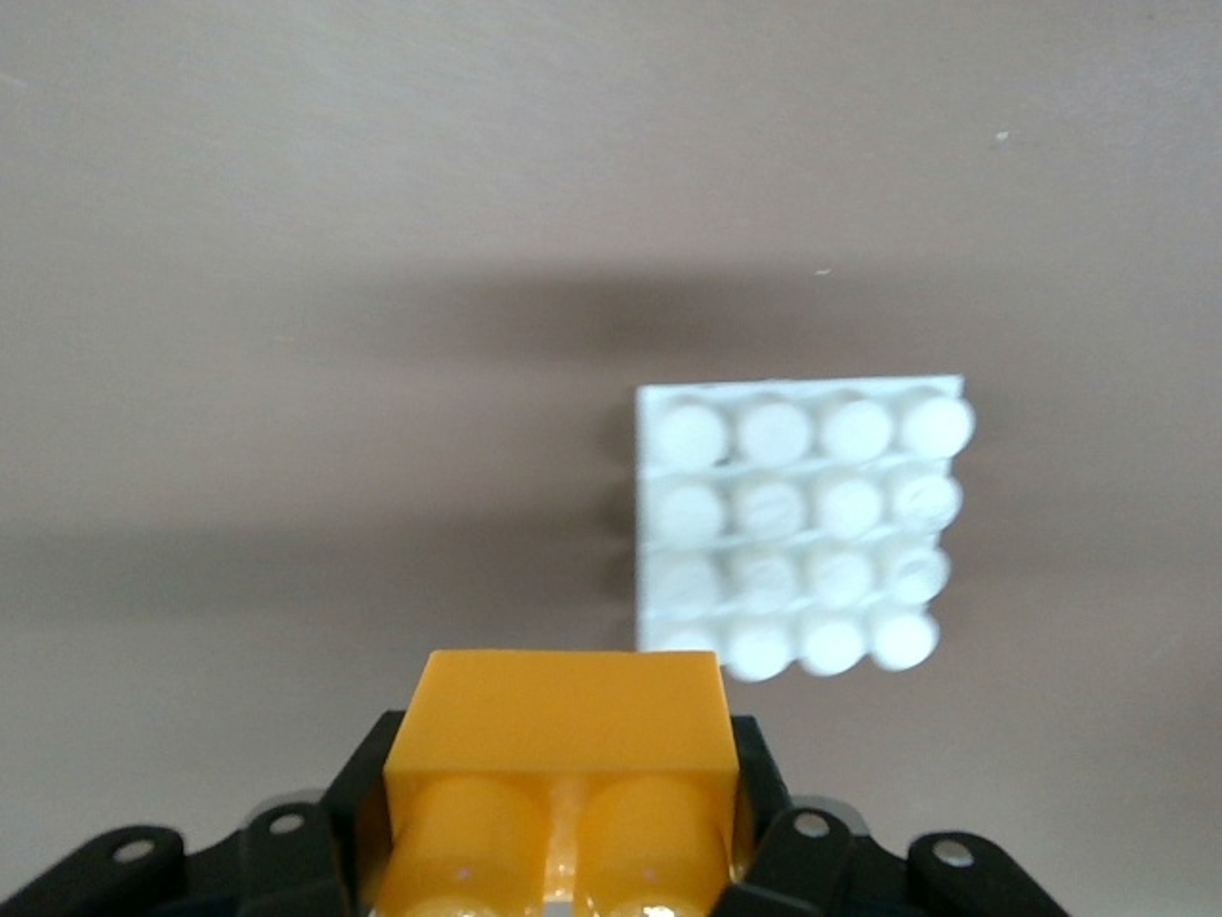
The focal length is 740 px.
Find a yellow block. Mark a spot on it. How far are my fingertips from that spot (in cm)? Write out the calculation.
Where the fingertips would meet: pixel (570, 746), depth: about 16.4 cm
Yellow block: pixel (554, 774), depth: about 12.1 cm
Ahead = object depth - fingertip depth = 12.1 - 16.4 = -4.3 cm
Right of the fingertips: about 0.0 cm
Down from the fingertips: about -1.2 cm
Distance = sqrt(ahead^2 + right^2 + down^2) = sqrt((-4.3)^2 + 0.0^2 + (-1.2)^2) = 4.5 cm
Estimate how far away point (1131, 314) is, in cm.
29.2
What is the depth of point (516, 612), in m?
0.311
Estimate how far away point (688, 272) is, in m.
0.268
